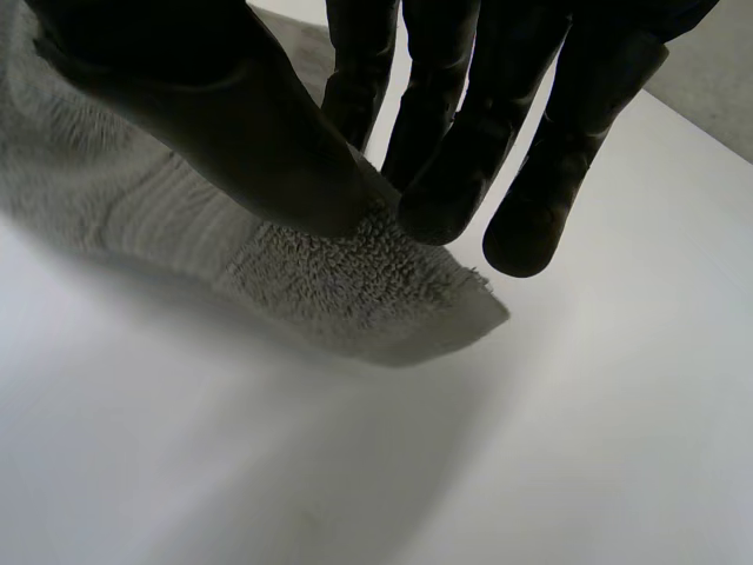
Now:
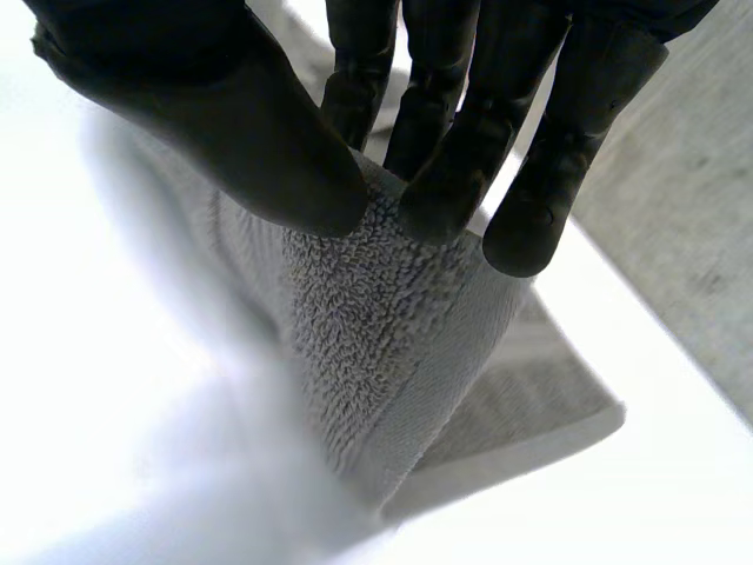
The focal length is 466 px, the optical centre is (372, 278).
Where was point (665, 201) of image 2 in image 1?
out of view
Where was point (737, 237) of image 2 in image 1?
out of view
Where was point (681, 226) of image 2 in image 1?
out of view
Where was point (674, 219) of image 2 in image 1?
out of view
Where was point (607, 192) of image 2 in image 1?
out of view
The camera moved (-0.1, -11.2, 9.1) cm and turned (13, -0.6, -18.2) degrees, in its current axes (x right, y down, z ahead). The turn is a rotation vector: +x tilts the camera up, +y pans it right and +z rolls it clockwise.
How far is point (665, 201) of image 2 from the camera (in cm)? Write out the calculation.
In image 1: out of view, so can't triangulate
Estimated depth ≈ 55.5 cm
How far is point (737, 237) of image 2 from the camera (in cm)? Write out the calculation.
In image 1: out of view, so can't triangulate
Estimated depth ≈ 50.4 cm
